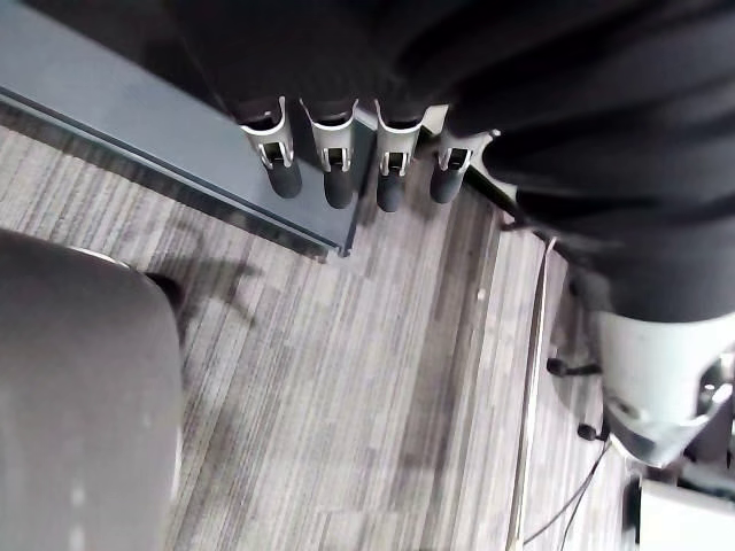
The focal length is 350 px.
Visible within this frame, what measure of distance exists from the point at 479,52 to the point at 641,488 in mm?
1961

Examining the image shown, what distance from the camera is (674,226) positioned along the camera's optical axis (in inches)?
2.51

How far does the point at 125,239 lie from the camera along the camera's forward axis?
52.3cm

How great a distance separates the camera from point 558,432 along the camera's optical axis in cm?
116.9

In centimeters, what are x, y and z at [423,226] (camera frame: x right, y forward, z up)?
(11.4, 88.7, 15.0)

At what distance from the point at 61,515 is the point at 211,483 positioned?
1.656ft

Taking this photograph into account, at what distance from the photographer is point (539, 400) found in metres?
1.118

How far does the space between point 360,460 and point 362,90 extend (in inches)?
30.36

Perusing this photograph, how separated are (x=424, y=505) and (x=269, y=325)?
570mm

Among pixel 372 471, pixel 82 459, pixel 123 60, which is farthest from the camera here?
pixel 372 471

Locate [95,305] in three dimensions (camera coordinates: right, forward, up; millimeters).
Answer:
(-150, 186, -11)

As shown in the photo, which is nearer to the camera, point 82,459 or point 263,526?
point 82,459

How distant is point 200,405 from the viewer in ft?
1.862

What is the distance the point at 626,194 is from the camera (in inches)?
2.48

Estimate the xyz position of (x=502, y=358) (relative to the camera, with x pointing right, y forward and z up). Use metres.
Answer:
(0.366, 1.036, -0.215)

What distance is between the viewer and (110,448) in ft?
0.576

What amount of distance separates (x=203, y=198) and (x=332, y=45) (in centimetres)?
60.4

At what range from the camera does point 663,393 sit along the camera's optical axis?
10.2cm

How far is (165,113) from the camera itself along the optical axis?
17.23 inches

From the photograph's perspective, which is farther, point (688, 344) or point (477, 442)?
point (477, 442)

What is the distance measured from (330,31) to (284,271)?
62.5 centimetres

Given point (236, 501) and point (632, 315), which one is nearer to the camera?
point (632, 315)

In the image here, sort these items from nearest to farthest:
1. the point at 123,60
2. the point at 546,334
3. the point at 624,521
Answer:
1. the point at 123,60
2. the point at 546,334
3. the point at 624,521
